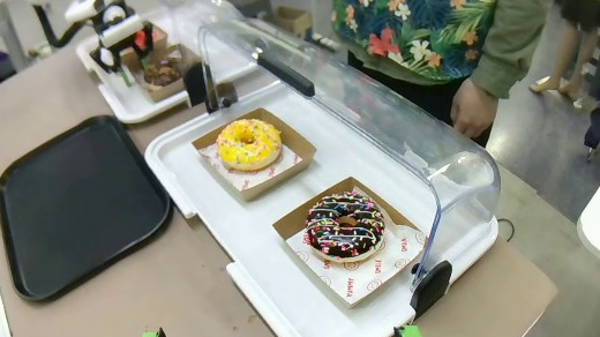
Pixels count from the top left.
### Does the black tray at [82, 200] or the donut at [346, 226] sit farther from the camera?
That would be the black tray.

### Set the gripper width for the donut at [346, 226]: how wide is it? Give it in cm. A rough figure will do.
Probably around 9 cm.

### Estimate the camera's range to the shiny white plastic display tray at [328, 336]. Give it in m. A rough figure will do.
It's about 0.42 m away.

